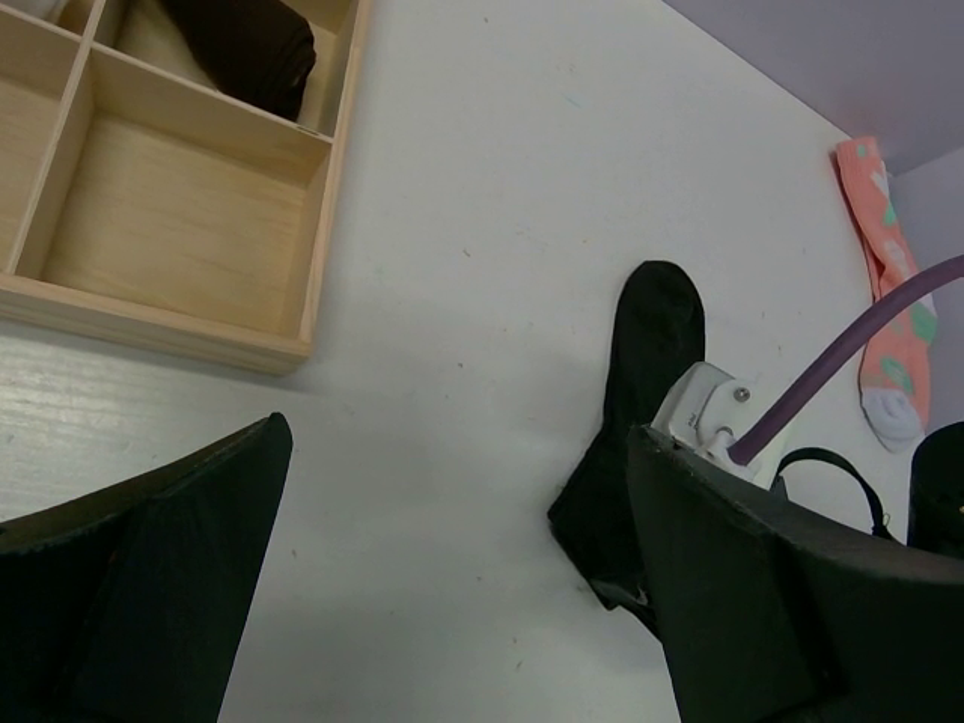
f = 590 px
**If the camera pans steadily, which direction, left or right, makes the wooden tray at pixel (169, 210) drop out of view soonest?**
right

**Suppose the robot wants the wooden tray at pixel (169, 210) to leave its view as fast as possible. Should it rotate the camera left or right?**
right

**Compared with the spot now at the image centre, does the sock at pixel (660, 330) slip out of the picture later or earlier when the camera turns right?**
later

